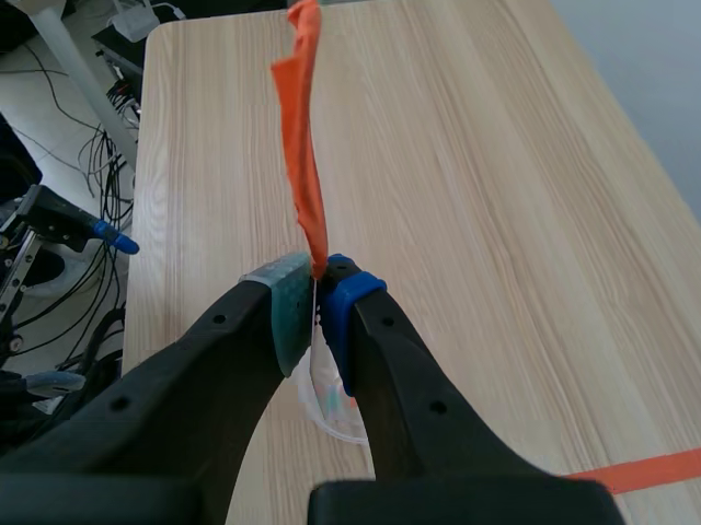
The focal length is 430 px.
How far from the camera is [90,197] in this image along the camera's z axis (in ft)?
4.364

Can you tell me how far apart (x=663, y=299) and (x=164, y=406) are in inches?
19.04

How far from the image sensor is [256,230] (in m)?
0.454

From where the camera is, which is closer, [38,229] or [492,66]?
[38,229]

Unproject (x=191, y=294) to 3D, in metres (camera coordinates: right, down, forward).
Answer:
(-0.163, 0.034, 0.420)

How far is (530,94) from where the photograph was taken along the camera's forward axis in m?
0.550

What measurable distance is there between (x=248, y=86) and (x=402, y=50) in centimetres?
21.7

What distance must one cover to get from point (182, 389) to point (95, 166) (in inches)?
61.47

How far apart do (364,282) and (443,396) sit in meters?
0.043

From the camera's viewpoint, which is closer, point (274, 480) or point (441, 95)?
point (274, 480)

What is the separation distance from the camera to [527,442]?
1.171 feet

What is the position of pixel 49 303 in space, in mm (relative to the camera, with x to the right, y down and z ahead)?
(-869, 122, 1195)

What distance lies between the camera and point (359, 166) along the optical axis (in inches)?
19.45

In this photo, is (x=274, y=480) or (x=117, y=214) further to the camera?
(x=117, y=214)

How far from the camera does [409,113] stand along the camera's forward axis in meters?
0.534

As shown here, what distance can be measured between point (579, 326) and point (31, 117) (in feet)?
6.038

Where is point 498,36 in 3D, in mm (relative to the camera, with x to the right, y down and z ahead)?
(201, -319, 604)

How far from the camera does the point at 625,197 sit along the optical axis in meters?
0.475

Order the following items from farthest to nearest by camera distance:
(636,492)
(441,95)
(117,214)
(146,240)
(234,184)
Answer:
(117,214) → (441,95) → (234,184) → (146,240) → (636,492)

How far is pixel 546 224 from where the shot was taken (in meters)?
0.458

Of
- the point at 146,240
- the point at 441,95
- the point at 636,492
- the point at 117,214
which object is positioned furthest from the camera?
the point at 117,214

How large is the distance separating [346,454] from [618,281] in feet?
1.028

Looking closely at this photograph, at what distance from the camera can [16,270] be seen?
0.338m
